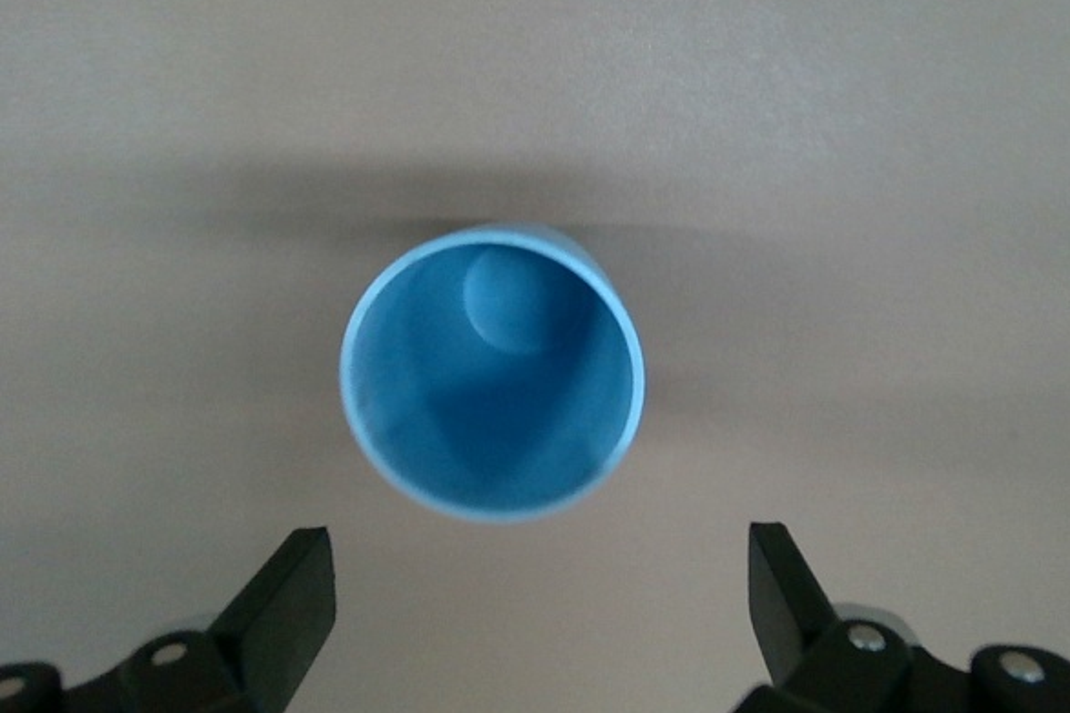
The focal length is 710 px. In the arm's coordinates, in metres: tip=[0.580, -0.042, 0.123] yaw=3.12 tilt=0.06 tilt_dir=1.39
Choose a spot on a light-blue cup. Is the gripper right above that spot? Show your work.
Light-blue cup: at (493, 360)
Going straight down, the gripper lands at: (556, 415)
Error right in the picture ~ -0.027 m
Error up in the picture ~ 0.007 m
Picture right, in the arm's axes = (cos(yaw), sin(yaw)) = (cos(3.12), sin(3.12)) = (-1.000, 0.022)
Picture up, in the arm's axes = (-sin(yaw), cos(yaw)) = (-0.022, -1.000)
Move = error right * picture right + error up * picture up = -0.027 * (-1.000, 0.022) + 0.007 * (-0.022, -1.000) = (0.027, -0.008) m
New position = tip + move = (0.580, -0.042) + (0.027, -0.008) = (0.607, -0.050) m
Length of the move = sqrt(0.027**2 + (-0.008)**2) = 0.028 m
Lined up (within 0.02 m)? 0.028 >= 0.02, so no
